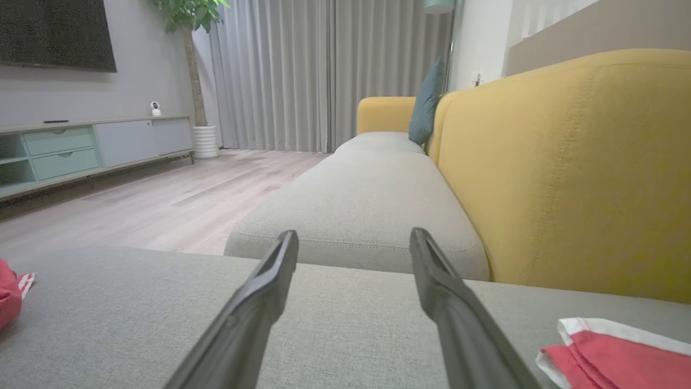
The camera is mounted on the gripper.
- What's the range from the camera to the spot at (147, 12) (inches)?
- about 108.4 inches
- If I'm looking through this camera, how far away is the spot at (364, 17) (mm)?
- about 3304 millimetres
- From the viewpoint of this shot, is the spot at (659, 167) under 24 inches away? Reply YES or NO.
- YES
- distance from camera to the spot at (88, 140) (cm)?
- about 193.7 centimetres
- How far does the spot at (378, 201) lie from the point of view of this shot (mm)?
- about 667 millimetres
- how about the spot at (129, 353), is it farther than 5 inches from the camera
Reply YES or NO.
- YES
